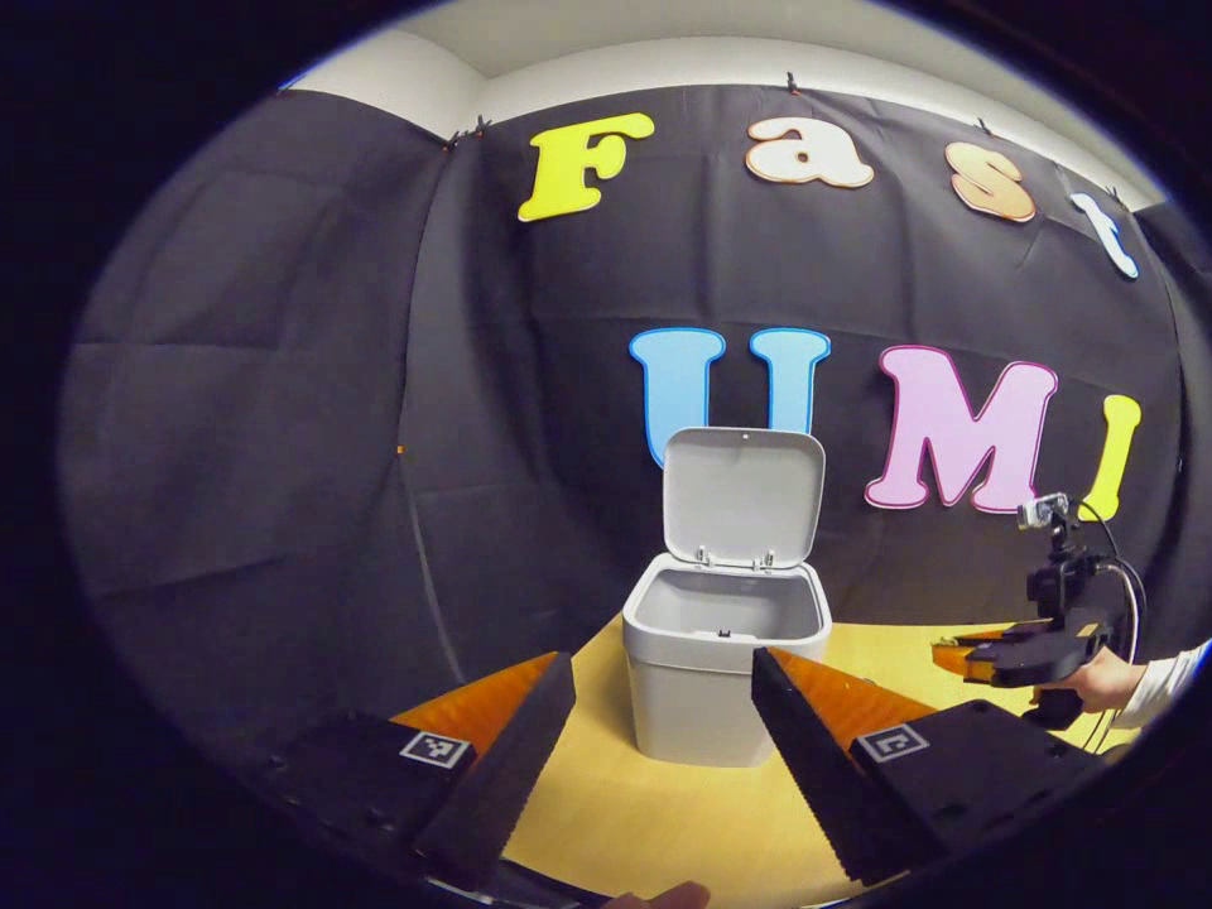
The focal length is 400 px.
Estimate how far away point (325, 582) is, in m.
0.54
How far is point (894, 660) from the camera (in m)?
0.60
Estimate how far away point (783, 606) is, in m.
0.52
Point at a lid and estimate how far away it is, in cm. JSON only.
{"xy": [741, 481], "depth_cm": 49.7}
